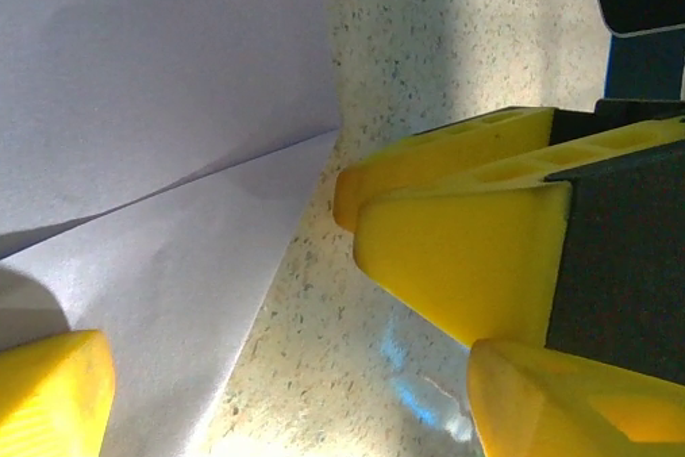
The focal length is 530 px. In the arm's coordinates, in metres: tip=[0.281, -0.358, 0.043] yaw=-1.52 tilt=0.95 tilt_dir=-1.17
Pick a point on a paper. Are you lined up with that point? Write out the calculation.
Paper: pixel (88, 26)
Where the gripper would land if it went straight down: (172, 313)
Offset right in the image ≈ -0.016 m
Offset up in the image ≈ 0.059 m
Image right, in the arm's axes = (cos(yaw), sin(yaw)) = (cos(-1.52), sin(-1.52)) = (0.051, -0.999)
Image up, in the arm's axes = (-sin(yaw), cos(yaw)) = (0.999, 0.051)
Move = offset right × image right + offset up × image up = -0.016 × (0.051, -0.999) + 0.059 × (0.999, 0.051) = (0.058, 0.019) m
New position = tip + move = (0.281, -0.358) + (0.058, 0.019) = (0.339, -0.339) m
Distance to move = √(0.058² + 0.019²) = 0.061 m
Lined up (within 0.02 m)? 0.061 ≥ 0.02, so no
